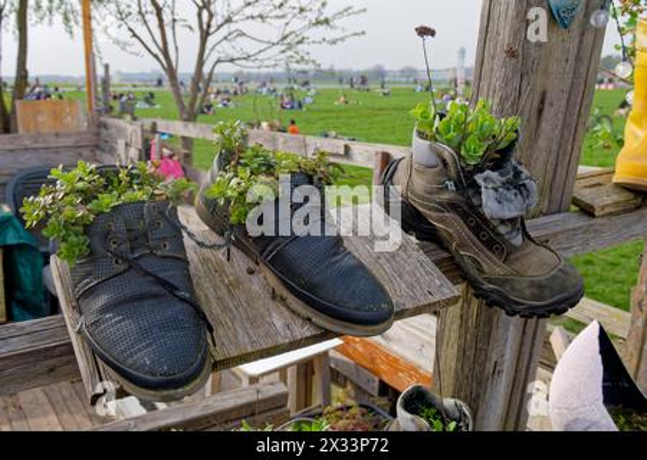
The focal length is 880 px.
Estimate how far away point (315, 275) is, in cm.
108.9
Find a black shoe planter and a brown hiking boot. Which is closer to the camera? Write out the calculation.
Black shoe planter: at (143, 304), depth ≈ 100.1 cm
Brown hiking boot: at (483, 236), depth ≈ 123.2 cm
Comparison: 100.1 < 123.2
Answer: black shoe planter
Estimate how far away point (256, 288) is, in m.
1.130
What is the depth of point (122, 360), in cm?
96.5
